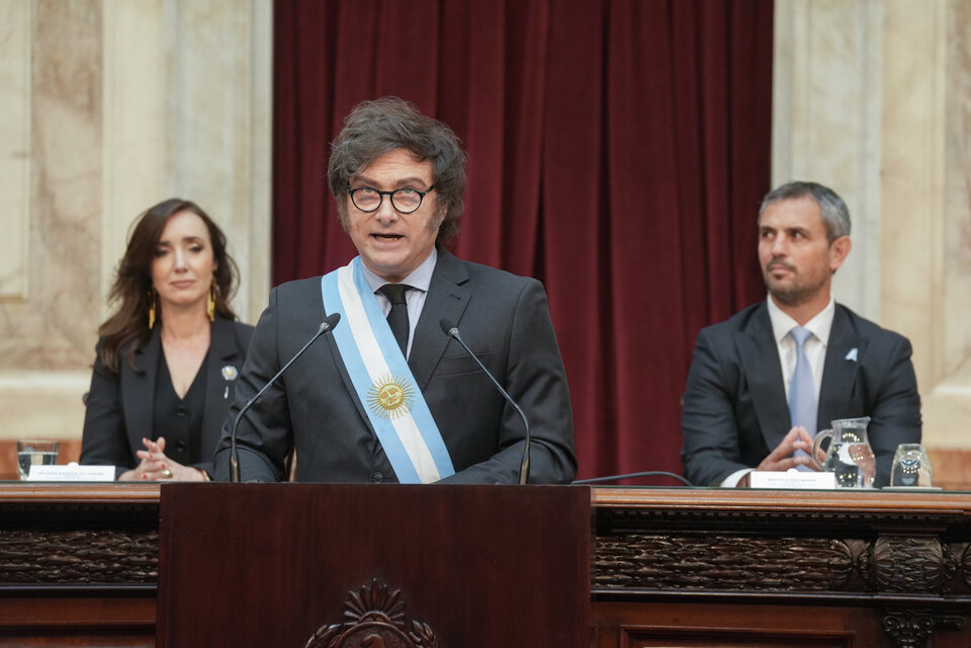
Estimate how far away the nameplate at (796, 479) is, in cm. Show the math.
Edge pixels: (745, 479), (836, 479)
True span ≈ 18.9 cm
Span in the image = 836 − 745 = 91 px
Focal length ≈ 2530 px
Distance from the camera = focal length × true span / span in the image = 2530 × 18.9 / 91 = 525.5 cm
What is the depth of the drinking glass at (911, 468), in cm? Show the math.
Edge pixels: (911, 443), (911, 488)
True span ≈ 9.9 cm
Span in the image = 488 − 443 = 45 px
Distance from the camera = focal length × true span / span in the image = 2530 × 9.9 / 45 = 556.6 cm
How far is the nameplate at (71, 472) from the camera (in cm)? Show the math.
Edge pixels: (28, 472), (115, 472)
True span ≈ 18.8 cm
Span in the image = 115 − 28 = 87 px
Distance from the camera = focal length × true span / span in the image = 2530 × 18.8 / 87 = 546.7 cm
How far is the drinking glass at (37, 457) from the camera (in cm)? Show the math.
Edge pixels: (17, 459), (57, 459)
True span ≈ 9.3 cm
Span in the image = 57 − 17 = 40 px
Distance from the camera = focal length × true span / span in the image = 2530 × 9.3 / 40 = 588.2 cm
